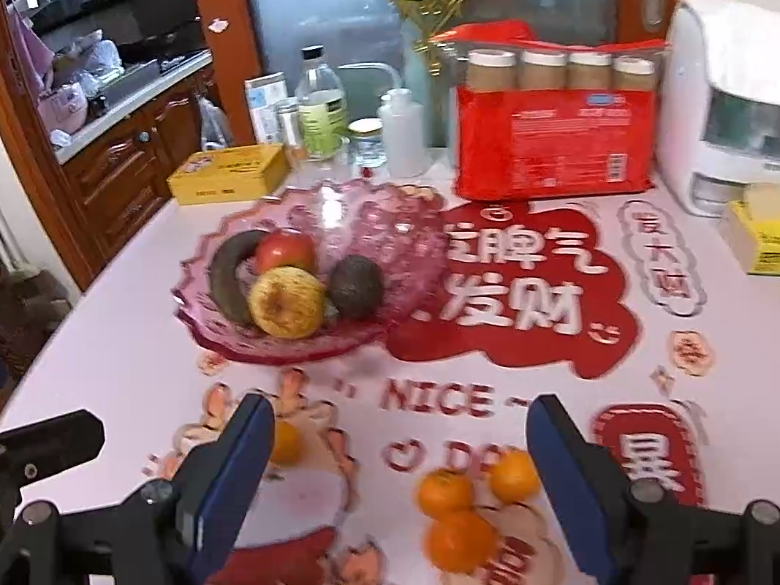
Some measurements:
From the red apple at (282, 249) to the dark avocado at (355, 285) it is 92 mm.
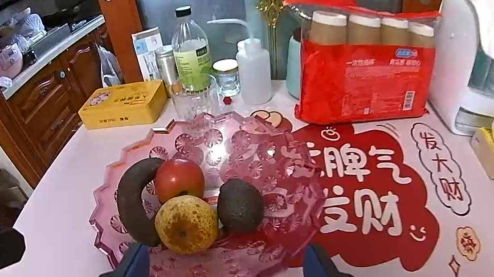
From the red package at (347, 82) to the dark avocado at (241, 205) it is 272 mm.
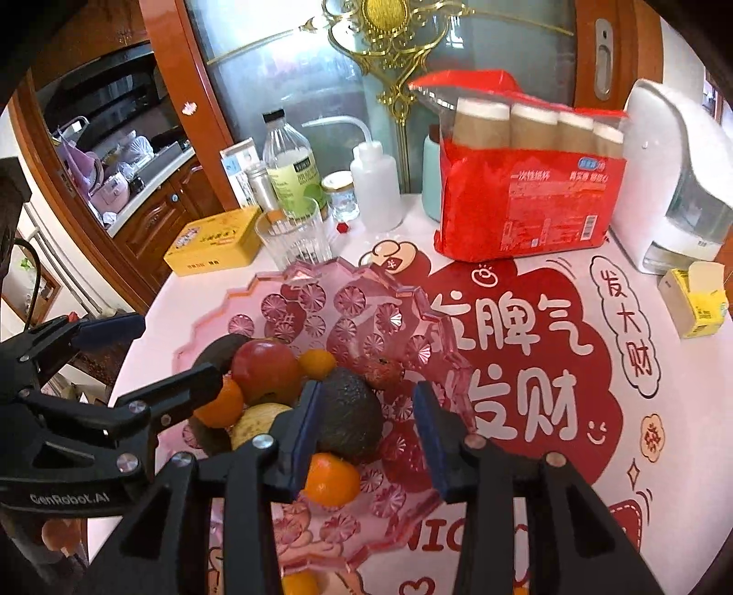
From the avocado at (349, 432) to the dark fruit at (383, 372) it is 56 mm.
